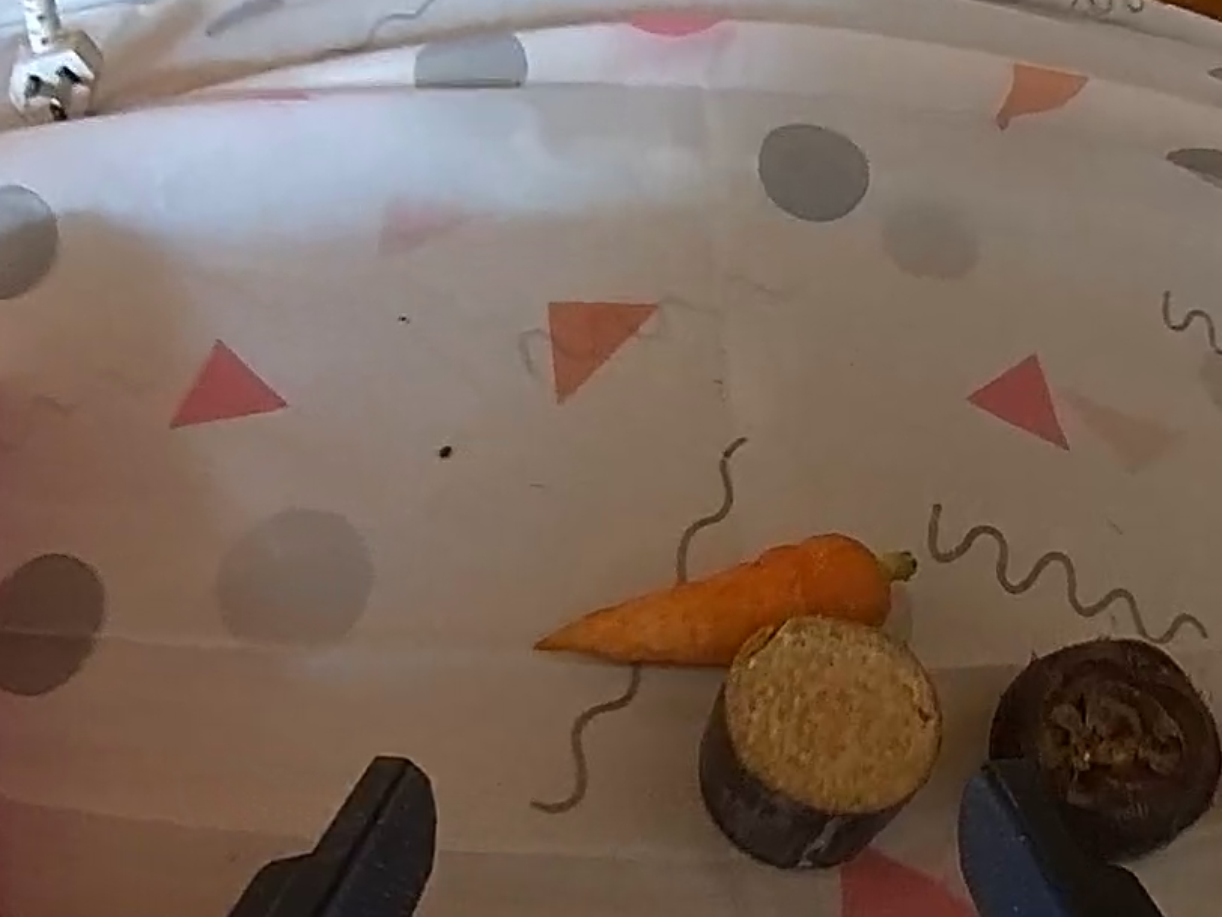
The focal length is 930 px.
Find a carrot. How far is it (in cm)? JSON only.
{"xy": [700, 619], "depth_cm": 16.1}
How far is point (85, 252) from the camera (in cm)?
19.6
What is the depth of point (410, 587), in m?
0.17
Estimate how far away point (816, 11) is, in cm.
27.8
